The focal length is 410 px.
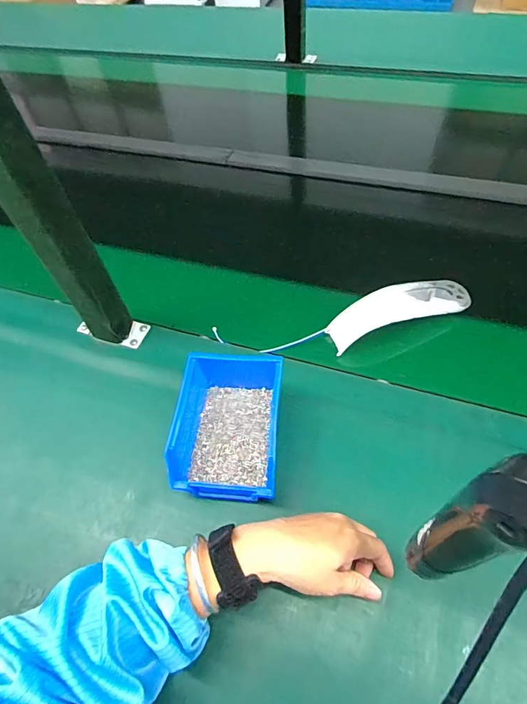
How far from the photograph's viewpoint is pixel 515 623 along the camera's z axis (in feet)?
1.179

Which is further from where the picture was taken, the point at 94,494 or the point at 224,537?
the point at 94,494

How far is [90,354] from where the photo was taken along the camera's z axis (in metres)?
0.563

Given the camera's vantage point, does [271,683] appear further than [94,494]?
No

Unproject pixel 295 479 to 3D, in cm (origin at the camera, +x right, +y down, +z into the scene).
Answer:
(3.5, 13.9, 45.0)

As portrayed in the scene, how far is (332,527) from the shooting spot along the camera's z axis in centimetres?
35.2

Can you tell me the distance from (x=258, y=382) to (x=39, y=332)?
1.097 feet

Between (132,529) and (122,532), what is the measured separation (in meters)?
0.011

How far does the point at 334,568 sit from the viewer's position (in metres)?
0.334

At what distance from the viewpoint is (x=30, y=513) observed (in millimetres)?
450

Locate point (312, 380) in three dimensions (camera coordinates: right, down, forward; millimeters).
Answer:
(62, 36, 523)

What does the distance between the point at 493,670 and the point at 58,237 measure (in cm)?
56.2

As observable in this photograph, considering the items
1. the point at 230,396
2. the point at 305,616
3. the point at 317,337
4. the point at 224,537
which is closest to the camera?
the point at 224,537

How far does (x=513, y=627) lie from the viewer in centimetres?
36.0

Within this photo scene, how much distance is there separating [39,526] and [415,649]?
0.387m

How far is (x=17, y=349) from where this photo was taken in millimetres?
571

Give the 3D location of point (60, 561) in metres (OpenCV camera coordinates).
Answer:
(-0.205, 0.212, 0.418)

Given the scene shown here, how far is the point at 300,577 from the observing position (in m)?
0.329

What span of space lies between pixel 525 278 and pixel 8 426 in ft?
2.995

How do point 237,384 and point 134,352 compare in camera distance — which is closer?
point 237,384

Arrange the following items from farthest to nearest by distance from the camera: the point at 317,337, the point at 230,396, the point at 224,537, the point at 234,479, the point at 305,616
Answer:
1. the point at 317,337
2. the point at 230,396
3. the point at 234,479
4. the point at 305,616
5. the point at 224,537

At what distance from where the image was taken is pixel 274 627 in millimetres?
373

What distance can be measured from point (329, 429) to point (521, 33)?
134.5 cm
